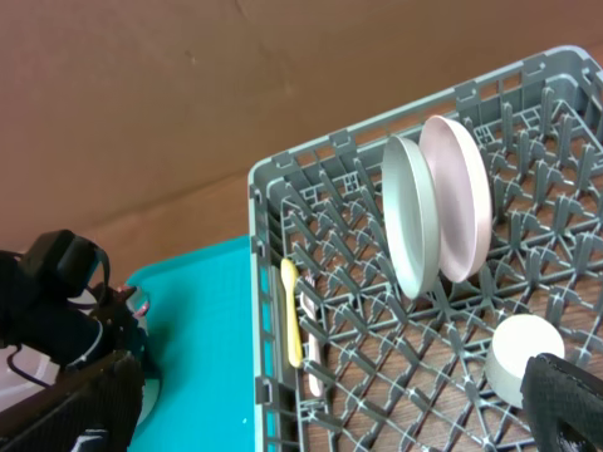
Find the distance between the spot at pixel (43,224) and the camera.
~91.6 centimeters.
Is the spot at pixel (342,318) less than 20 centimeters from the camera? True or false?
False.
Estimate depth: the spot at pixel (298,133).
~73.4 centimeters.
